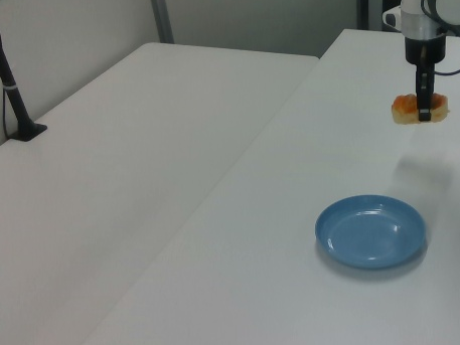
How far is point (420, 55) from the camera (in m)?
1.126
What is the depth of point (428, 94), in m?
1.141
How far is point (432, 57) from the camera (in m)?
1.127
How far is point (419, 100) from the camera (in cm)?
115.9
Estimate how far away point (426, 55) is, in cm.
112.3
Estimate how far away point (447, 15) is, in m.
0.957
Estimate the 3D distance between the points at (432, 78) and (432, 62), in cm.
4.2
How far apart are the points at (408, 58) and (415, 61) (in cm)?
1.7
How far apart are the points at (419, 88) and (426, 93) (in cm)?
1.6
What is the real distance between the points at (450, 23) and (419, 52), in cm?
15.8
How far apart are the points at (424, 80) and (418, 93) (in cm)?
2.6
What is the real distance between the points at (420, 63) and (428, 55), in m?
0.021
